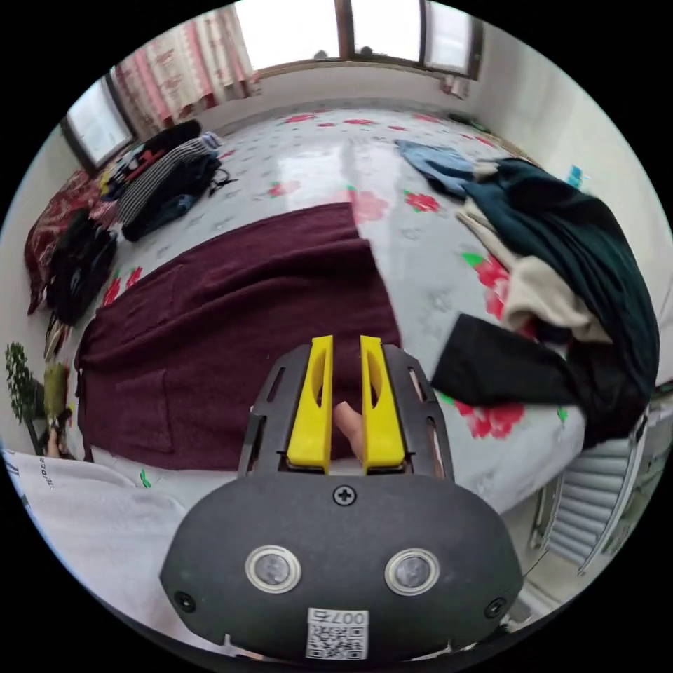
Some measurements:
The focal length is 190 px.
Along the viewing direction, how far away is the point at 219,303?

33.2 cm

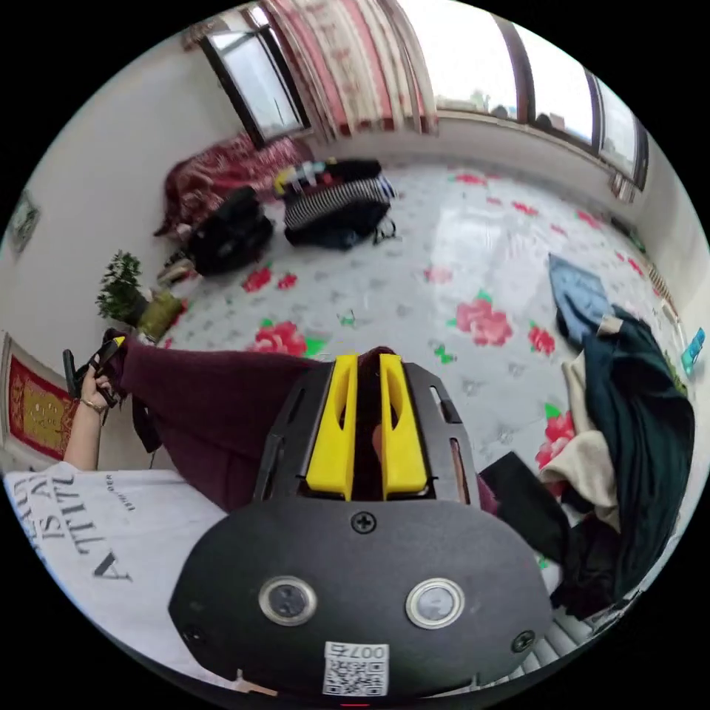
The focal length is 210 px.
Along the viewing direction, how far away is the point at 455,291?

63.2 cm

